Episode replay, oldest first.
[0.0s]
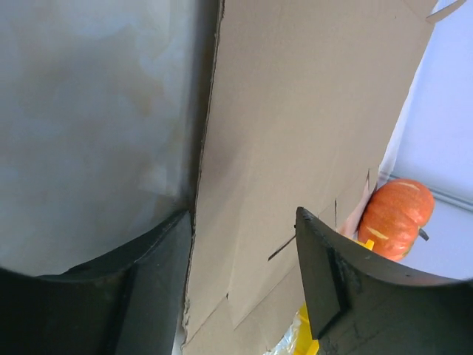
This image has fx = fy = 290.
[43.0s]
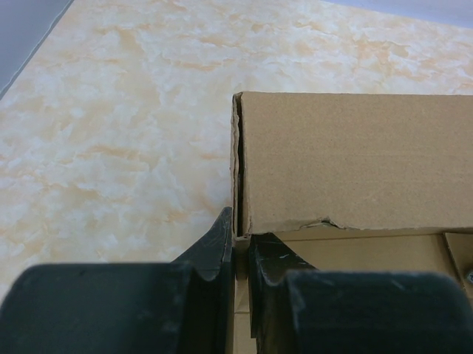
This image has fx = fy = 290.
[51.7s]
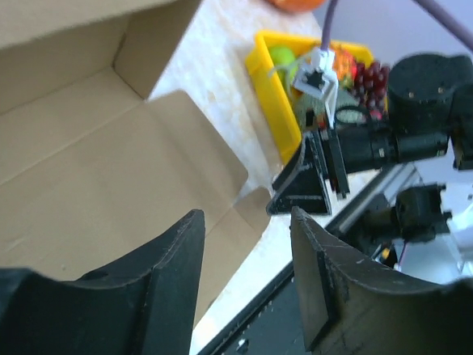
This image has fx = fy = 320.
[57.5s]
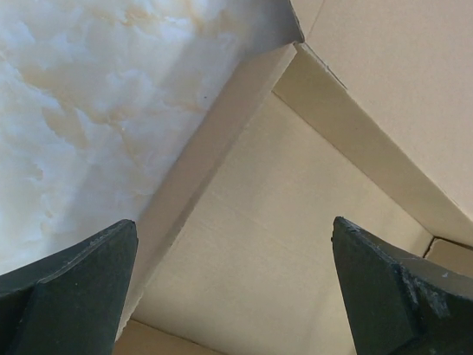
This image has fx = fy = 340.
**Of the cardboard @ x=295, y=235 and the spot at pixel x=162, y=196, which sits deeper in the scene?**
the cardboard @ x=295, y=235

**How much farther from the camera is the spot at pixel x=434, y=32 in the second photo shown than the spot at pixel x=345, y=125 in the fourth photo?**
0.207 m

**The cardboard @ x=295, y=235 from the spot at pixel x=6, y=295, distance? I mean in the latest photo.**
around 0.214 m

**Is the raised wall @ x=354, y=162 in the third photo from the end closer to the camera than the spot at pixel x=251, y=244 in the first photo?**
yes

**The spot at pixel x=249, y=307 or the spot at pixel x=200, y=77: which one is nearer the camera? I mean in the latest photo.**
the spot at pixel x=200, y=77

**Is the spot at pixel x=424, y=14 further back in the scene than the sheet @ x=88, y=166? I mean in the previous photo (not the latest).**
yes

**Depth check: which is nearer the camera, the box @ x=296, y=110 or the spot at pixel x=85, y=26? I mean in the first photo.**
the spot at pixel x=85, y=26

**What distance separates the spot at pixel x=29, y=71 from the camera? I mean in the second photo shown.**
around 0.341 m

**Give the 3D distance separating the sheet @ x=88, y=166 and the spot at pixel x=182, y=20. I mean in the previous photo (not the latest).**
around 0.182 m

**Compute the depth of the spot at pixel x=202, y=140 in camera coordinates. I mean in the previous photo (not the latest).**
around 0.446 m

